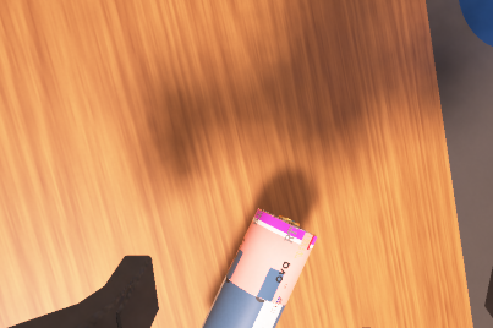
left or right of the gripper, the battery located at (258, 283)? left
left or right of the gripper, point (248, 77)? left
Depth estimate for the battery located at (258, 283), please. Answer in centimeters. 14.8 cm
Along the approach direction, how far is point (248, 77) past the fingertips in centimeters? 7.3 cm
For the gripper to line up with the battery located at (258, 283), what vertical move in the tool frame is needed in centimeters? down: 2.0 cm
